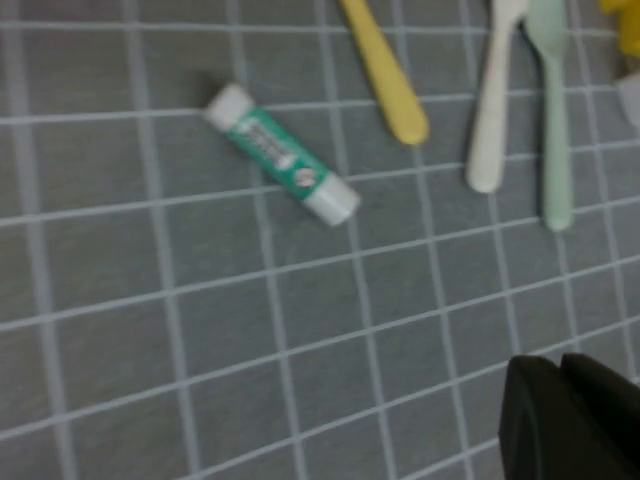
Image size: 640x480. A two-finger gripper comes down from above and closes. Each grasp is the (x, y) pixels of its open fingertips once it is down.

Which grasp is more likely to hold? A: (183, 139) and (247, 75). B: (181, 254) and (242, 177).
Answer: A

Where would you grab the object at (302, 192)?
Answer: [[256, 195], [300, 133]]

